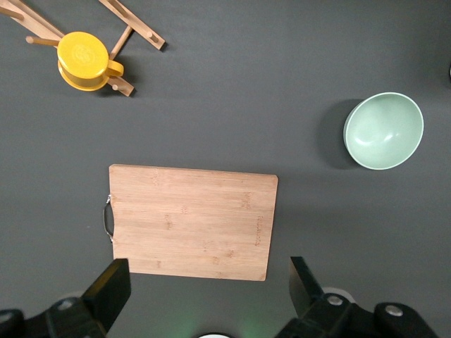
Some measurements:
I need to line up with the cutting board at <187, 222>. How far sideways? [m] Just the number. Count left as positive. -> 0.073
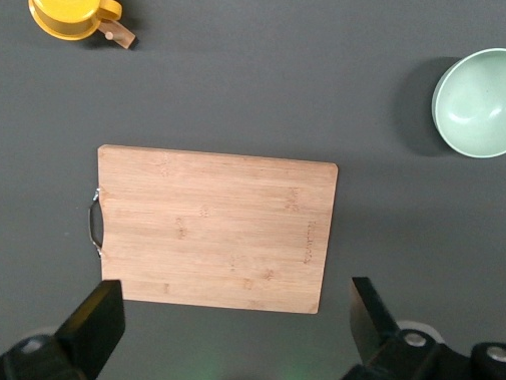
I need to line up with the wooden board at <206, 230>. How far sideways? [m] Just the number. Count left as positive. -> 0.070
